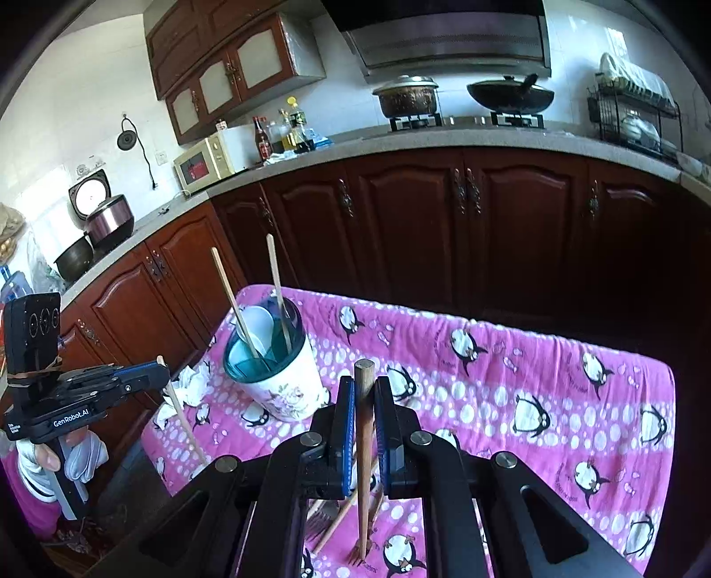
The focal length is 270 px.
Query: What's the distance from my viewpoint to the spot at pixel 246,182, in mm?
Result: It's roughly 1032 millimetres from the lens.
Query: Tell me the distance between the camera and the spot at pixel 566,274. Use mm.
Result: About 735 millimetres.
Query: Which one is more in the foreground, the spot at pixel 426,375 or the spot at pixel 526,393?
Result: It looks like the spot at pixel 526,393 is nearer.
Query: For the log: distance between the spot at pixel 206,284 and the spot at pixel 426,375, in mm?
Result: About 1269 millimetres apart.
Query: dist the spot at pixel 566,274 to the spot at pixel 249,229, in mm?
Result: About 1361 millimetres.
